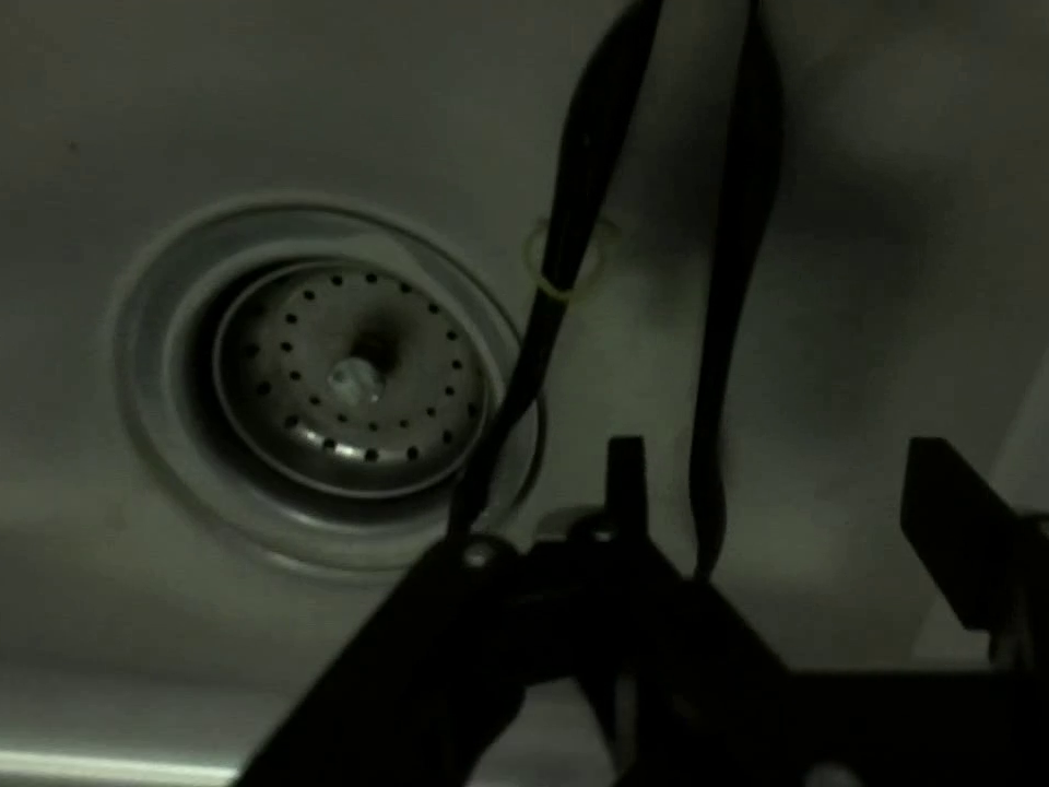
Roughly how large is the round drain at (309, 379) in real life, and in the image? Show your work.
True span ≈ 9.7 cm
Edge pixels: (125, 297), (470, 451)
Span in pixels = √((470 - 125)² + (451 - 297)²) = 378 px
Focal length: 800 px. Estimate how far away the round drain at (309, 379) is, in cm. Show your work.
Distance = focal length × true span / span in pixels = 800 × 9.7 / 378 = 20.5 cm
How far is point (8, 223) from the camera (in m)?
0.201
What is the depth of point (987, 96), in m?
0.180
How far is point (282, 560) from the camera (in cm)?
24.3
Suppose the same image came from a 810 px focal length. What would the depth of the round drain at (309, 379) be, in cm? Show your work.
Distance = focal length × true span / span in pixels = 810 × 9.7 / 378 = 20.8 cm
